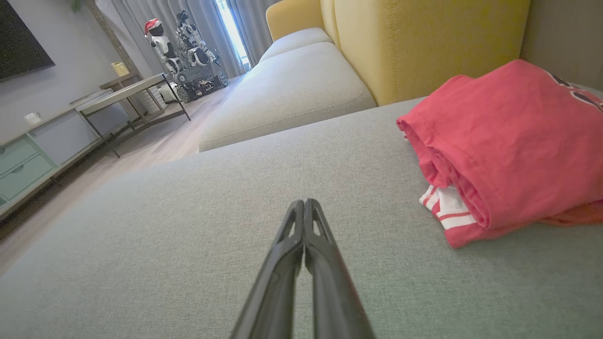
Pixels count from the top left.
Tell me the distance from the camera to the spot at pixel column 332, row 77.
30.1 in
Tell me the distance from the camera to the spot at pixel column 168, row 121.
102.6 in
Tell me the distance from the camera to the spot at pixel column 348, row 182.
11.2 in
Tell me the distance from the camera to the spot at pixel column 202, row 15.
123.9 in
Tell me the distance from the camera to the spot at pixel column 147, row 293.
10.0 in
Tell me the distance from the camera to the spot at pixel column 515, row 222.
6.4 in
